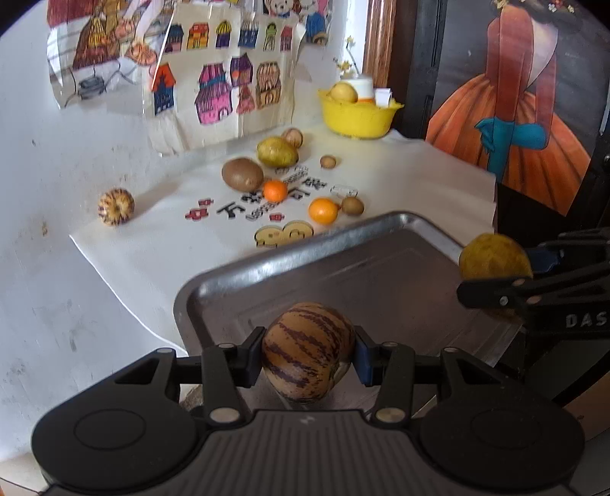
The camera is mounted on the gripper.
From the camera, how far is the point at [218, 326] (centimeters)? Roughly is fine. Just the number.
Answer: 21
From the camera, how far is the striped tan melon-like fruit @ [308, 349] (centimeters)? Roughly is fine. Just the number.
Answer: 12
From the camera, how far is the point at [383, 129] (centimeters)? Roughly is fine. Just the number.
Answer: 62
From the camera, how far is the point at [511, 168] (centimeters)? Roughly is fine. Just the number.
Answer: 73
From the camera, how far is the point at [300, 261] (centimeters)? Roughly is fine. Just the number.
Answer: 27
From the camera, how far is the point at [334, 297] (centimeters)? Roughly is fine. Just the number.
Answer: 25
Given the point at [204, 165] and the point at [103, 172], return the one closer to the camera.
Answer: point at [103, 172]
